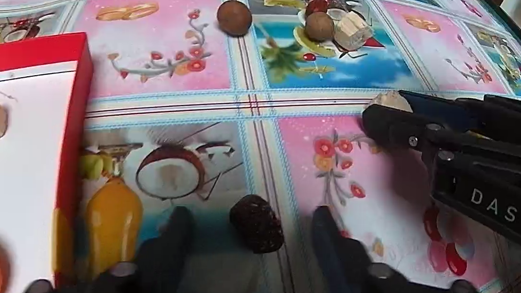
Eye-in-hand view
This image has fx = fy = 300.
- i need the depth for the red tray at <80, 92>
- 5.5 in.
- i need the depth for the patterned tablecloth at <167, 64>
- 7.1 in.
- i need the depth for the dark fruit at <255, 224>
- 4.8 in.
